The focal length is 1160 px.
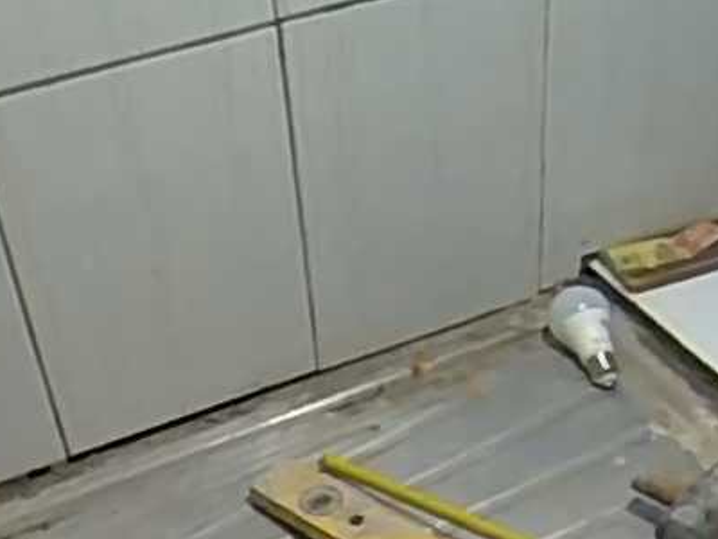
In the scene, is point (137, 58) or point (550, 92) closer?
point (137, 58)

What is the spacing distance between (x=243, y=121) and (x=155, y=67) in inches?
4.24

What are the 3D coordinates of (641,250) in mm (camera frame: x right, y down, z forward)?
(289, -18, 1211)

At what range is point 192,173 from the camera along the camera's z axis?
100.5cm

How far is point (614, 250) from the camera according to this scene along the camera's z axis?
1.212 metres

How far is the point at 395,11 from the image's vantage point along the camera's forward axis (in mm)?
993

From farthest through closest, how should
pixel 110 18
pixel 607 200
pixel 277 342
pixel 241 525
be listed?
1. pixel 607 200
2. pixel 277 342
3. pixel 241 525
4. pixel 110 18

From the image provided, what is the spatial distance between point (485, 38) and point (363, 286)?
272 millimetres

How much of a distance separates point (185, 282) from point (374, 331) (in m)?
0.234

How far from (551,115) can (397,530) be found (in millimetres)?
469

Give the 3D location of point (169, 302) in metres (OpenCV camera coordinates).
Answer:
(-0.173, 0.030, 1.048)

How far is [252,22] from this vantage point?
3.047 feet

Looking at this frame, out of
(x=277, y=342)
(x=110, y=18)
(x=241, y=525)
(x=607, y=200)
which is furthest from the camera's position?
(x=607, y=200)

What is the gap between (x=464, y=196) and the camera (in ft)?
3.929

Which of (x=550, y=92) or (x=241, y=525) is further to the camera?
(x=550, y=92)

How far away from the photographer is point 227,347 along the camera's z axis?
109.6cm

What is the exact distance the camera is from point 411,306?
1212 millimetres

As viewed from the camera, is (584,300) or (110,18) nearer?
(110,18)

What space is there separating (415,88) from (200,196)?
0.737 ft

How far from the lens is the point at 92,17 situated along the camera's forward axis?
87.2cm

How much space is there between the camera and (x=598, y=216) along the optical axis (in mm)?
1292

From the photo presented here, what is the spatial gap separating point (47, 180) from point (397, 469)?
0.392m

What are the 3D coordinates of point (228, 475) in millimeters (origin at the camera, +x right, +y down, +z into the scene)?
(-119, 188, 1044)
